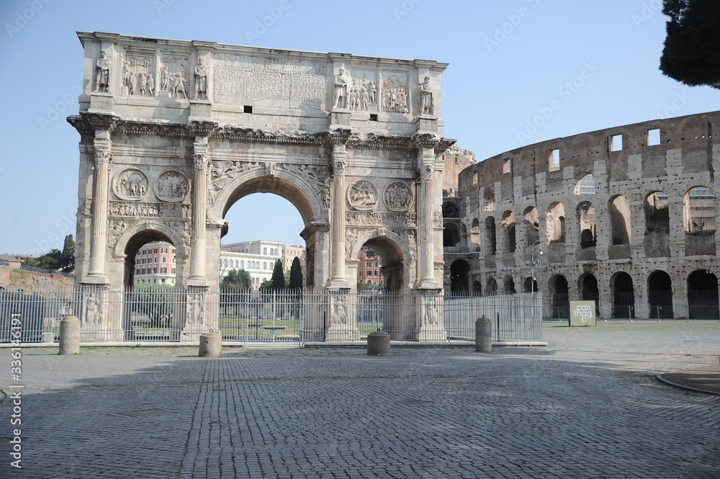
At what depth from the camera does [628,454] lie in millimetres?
5801

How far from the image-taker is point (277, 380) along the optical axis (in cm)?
1126

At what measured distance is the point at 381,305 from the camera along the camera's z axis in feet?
71.3

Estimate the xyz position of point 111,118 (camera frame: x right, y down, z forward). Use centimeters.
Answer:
(-809, -393, 2059)

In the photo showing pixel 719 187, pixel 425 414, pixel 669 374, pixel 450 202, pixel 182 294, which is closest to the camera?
pixel 425 414

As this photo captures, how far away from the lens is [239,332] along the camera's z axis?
21.1 metres

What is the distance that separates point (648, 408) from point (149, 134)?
1821 cm

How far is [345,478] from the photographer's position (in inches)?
198

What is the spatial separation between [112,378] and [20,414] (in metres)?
4.12

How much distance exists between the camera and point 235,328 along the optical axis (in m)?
26.0

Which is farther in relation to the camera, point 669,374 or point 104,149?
point 104,149

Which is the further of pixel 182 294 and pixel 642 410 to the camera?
pixel 182 294

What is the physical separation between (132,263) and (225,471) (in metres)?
19.6

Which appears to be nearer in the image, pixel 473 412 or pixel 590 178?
pixel 473 412

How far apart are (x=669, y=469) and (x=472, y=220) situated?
156ft

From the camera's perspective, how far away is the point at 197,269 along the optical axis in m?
20.8

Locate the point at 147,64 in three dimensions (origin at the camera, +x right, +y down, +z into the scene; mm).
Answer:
(-7364, -6055, 21922)

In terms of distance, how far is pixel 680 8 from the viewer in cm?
1091

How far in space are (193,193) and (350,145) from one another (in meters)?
5.75

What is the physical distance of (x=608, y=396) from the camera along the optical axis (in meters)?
9.31

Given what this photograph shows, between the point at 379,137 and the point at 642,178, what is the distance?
24301 mm

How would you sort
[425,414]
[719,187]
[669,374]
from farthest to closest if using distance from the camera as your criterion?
[719,187] > [669,374] > [425,414]

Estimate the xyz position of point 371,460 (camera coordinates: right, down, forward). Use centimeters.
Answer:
(10, 195, 558)
